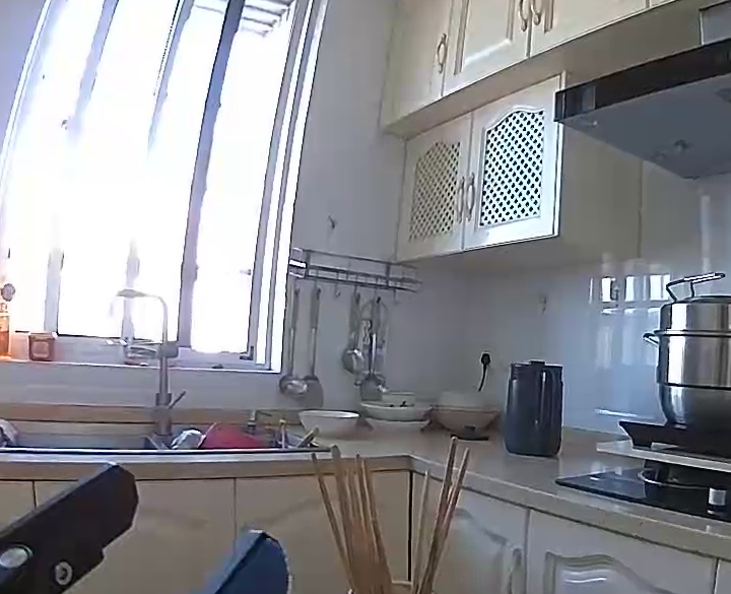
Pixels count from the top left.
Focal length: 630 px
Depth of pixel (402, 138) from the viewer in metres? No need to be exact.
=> 2.1
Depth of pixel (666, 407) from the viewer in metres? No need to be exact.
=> 1.0
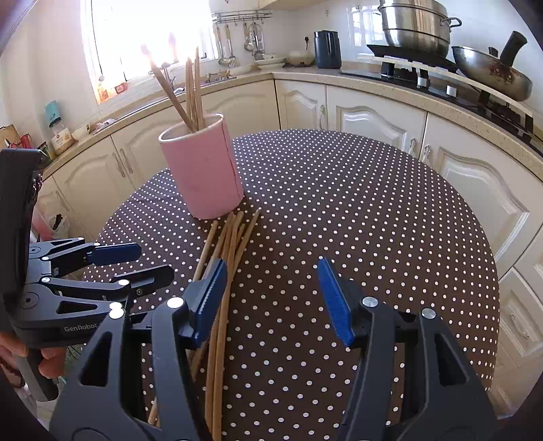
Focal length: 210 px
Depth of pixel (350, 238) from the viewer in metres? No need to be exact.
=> 0.2
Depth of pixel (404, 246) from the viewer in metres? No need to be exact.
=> 0.2
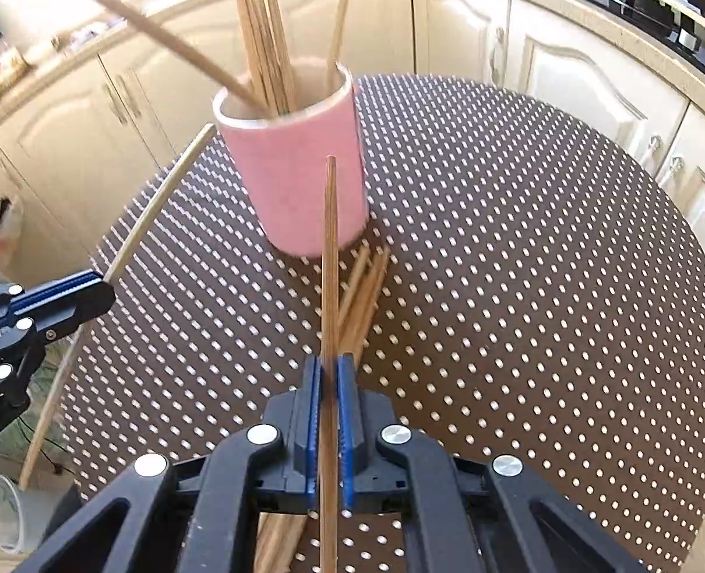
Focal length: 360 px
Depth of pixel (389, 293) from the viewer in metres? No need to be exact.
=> 0.2
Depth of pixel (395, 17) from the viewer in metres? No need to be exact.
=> 0.8
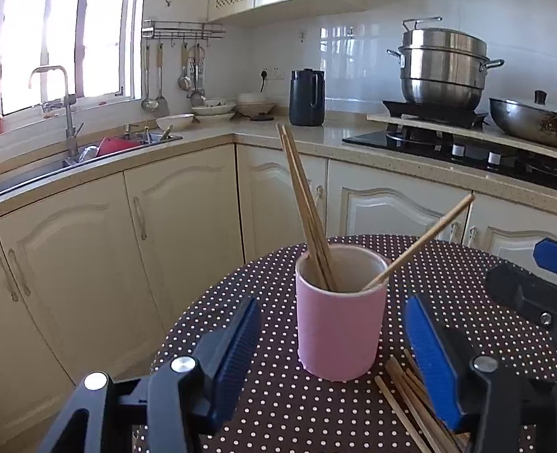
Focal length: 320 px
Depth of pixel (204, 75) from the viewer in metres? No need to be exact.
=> 1.4
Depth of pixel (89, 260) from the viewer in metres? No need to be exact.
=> 0.8
